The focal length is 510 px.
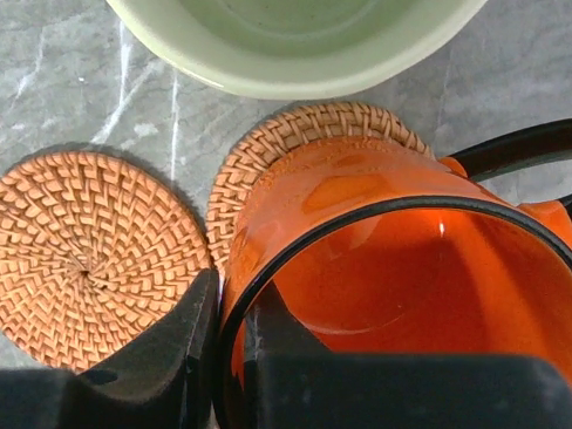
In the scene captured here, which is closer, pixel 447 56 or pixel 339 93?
pixel 339 93

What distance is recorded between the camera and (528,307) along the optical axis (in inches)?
5.48

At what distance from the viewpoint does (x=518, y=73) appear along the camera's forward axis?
185 millimetres

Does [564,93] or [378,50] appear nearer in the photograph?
[378,50]

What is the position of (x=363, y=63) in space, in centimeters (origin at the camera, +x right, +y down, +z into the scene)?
(1.5, -2.9, 10.1)

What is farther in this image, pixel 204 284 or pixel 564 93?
pixel 564 93

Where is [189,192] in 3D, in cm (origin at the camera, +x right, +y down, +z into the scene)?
(-3.9, -0.9, 20.3)

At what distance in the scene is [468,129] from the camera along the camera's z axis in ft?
0.629

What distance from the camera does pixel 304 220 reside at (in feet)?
0.359

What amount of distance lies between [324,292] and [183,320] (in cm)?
9.2

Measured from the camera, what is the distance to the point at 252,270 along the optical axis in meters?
0.108

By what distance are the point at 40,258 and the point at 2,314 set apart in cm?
3.6

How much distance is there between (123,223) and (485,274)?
0.445ft

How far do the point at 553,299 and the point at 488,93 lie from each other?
88 millimetres

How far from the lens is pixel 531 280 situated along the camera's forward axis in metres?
0.136

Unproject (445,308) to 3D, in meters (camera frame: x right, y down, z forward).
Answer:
(0.053, 0.031, 0.172)

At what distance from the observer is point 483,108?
189mm

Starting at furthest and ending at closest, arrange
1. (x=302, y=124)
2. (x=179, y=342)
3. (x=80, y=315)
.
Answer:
1. (x=80, y=315)
2. (x=302, y=124)
3. (x=179, y=342)

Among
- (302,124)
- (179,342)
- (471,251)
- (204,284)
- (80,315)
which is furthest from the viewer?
(80,315)

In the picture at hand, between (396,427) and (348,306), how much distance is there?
0.156m

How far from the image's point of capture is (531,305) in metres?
0.138

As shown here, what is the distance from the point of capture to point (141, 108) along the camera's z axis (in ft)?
0.632

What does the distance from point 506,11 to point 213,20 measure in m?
0.100
